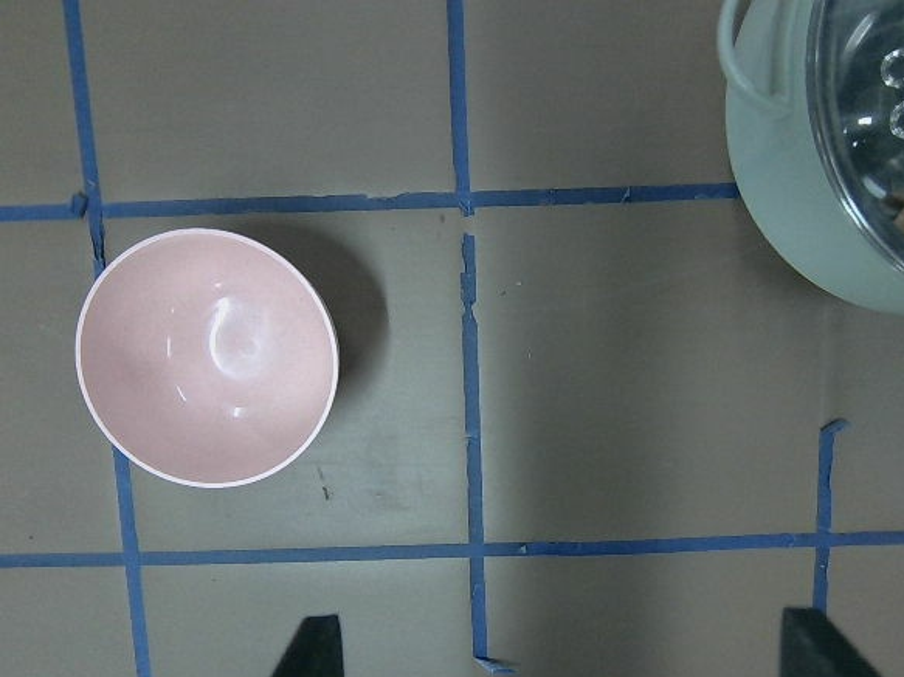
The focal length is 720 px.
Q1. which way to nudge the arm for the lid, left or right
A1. right

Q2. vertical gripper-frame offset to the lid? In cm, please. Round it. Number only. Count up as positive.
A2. +20

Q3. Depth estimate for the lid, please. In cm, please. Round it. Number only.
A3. 41

